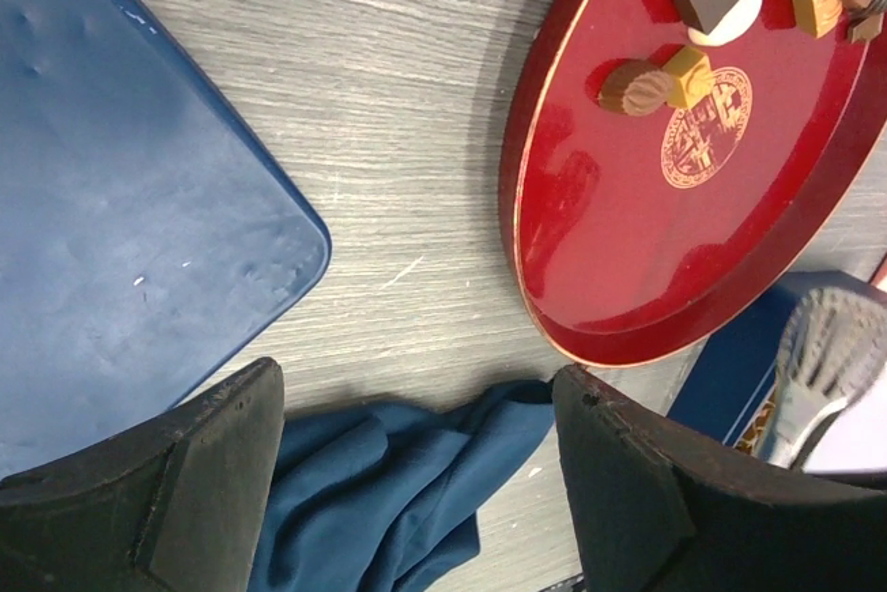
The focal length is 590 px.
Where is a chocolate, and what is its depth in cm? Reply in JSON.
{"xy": [636, 89], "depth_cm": 27.2}
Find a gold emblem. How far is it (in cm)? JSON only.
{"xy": [708, 127], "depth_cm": 33.4}
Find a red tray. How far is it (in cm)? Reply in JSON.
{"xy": [664, 208], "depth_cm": 35.7}
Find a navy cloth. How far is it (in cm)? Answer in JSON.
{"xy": [391, 470], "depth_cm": 31.1}
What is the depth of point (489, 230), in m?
0.30
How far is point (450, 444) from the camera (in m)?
0.33
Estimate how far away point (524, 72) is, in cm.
25.5
